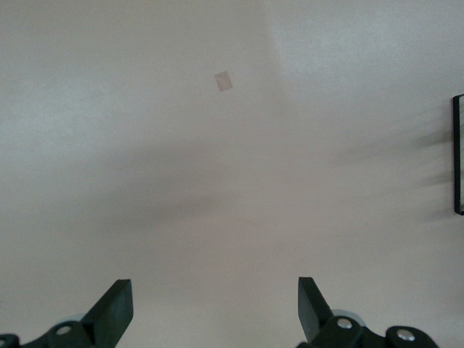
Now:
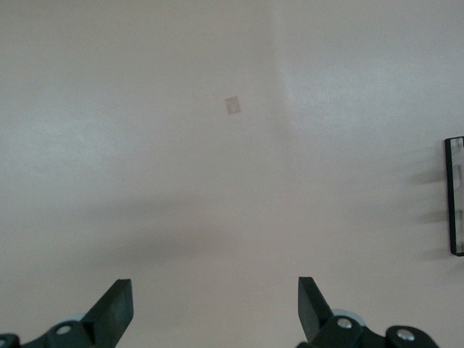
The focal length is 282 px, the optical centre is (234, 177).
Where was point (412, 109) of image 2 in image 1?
[419, 66]
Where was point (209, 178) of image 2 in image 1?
[207, 160]
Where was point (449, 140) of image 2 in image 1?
[458, 97]
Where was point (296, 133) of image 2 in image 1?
[293, 104]
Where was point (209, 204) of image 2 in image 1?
[209, 185]
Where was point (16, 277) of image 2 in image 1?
[35, 269]
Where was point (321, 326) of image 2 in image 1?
on the gripper
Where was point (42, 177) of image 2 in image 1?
[39, 175]
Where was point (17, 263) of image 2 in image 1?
[32, 257]
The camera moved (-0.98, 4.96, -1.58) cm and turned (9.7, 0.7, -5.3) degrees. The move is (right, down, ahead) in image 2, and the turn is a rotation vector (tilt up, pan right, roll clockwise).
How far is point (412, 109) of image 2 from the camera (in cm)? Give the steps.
In image 1: (419, 66)
Lens distortion: small
Corrected for the turn = (419, 66) rotated by (-9.7, -0.7, 5.3) degrees = (413, 135)
Parallax in y = 135 - 109 = 26 px
Pixels from centre = 135 - 177 = -42 px
Depth = (focal length · move down - pixels from centre · move ahead) / parallax = (282 · 4.96 - (-42) · (-1.58)) / 26 = (1398.72 - 66.36) / 26 = 1332.36 / 26 = 51.2 cm
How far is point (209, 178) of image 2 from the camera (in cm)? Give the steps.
In image 1: (207, 160)
Lens distortion: small
Corrected for the turn = (207, 160) rotated by (-9.7, -0.7, 5.3) degrees = (203, 205)
Parallax in y = 205 - 178 = 27 px
Pixels from centre = 205 - 177 = 28 px
Depth = (focal length · move down - pixels from centre · move ahead) / parallax = (282 · 4.96 - 28 · (-1.58)) / 27 = (1398.72 - (-44.24)) / 27 = 1442.96 / 27 = 53.4 cm
